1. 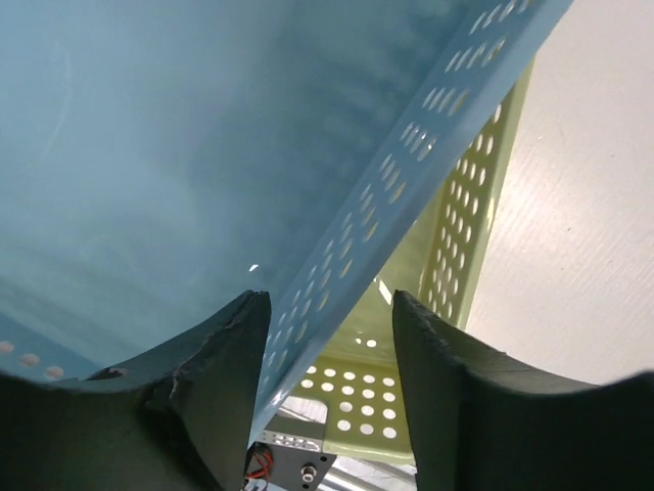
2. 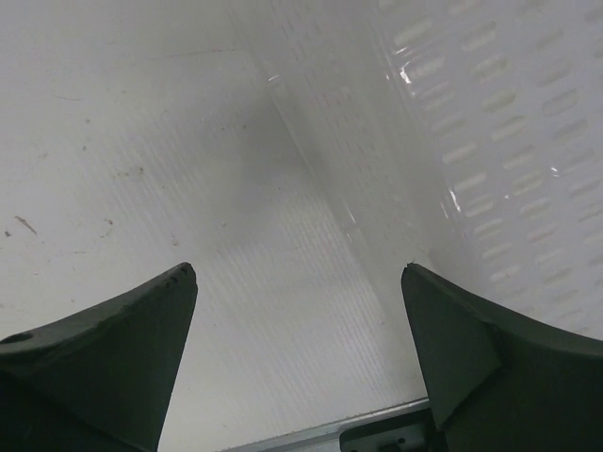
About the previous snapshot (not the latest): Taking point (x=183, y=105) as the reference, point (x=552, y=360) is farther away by 7.0 cm.
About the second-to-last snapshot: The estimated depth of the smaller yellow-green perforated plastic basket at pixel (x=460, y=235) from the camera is 21.7 cm.
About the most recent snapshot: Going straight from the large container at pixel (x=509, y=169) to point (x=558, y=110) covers 3.8 cm.
